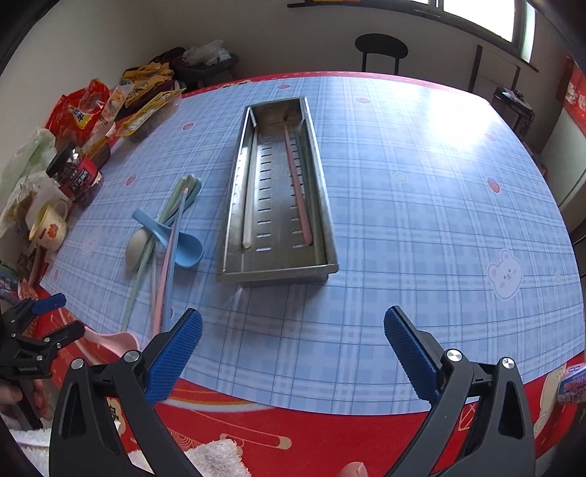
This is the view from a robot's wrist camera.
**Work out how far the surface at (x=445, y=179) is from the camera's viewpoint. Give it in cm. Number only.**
24

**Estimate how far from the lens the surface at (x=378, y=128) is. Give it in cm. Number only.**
30

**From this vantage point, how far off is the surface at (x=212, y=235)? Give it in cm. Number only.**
25

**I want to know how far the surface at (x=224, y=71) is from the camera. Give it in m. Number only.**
0.84

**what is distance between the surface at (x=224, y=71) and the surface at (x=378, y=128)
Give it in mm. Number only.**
985

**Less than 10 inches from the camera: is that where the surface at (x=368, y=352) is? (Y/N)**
Y

